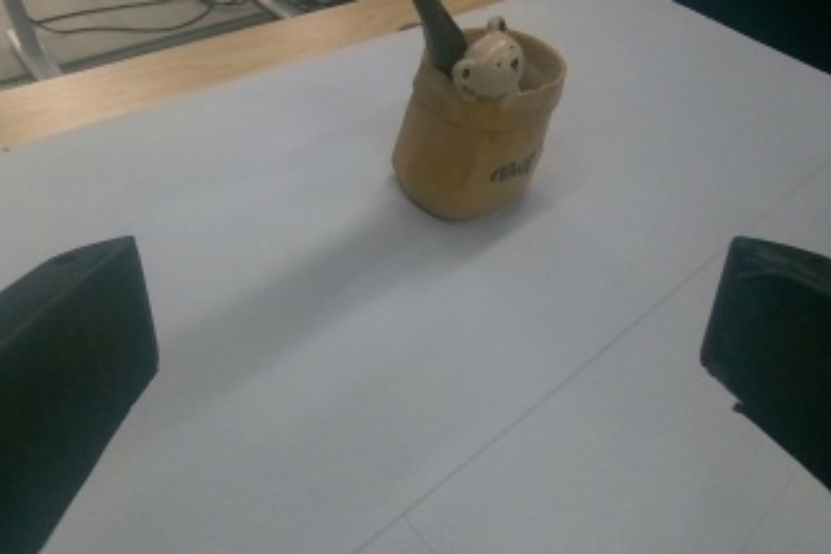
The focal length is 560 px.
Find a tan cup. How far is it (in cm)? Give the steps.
Pixel: (470, 144)
Edges: (410, 101), (542, 145)
Apparent span = √((542 − 410)² + (145 − 101)²) = 139 px
Real span ≈ 7.4 cm
Distance = focal length × real span ÷ apparent span = 560 × 7.4 ÷ 139 = 29.8 cm
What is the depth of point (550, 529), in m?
0.212
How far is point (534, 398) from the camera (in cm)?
24.9
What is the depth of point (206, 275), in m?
0.274
